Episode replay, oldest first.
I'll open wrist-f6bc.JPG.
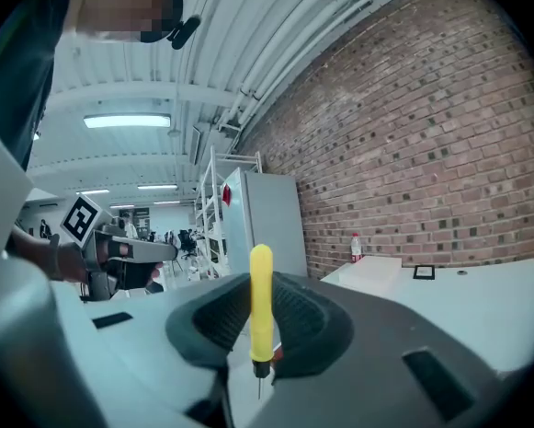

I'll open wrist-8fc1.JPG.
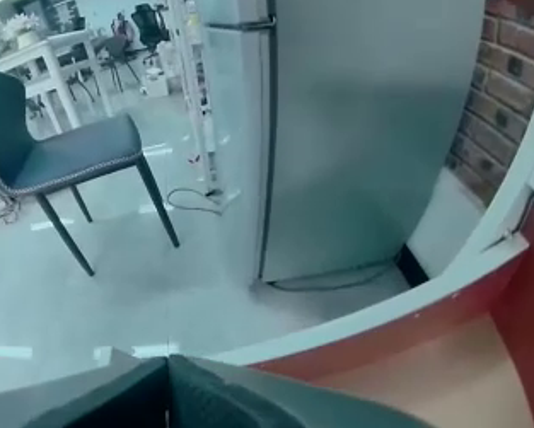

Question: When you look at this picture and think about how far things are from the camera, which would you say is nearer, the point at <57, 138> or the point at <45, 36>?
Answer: The point at <57, 138>

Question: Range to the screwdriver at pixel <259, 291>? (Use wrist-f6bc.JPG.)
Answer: About 10.6 cm

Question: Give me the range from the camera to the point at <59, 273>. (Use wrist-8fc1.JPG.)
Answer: About 75.2 cm

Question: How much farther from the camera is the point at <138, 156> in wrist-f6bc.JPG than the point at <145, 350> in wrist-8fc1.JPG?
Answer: 161.2 cm

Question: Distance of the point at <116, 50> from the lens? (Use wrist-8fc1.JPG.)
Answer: About 301.9 cm

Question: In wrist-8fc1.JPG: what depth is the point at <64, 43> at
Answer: About 97.8 cm

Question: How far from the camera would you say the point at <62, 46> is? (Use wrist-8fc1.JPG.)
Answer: About 96.9 cm

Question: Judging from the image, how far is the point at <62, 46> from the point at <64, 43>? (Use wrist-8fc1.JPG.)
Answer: About 2.9 cm

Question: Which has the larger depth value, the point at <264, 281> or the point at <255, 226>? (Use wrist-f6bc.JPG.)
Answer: The point at <255, 226>

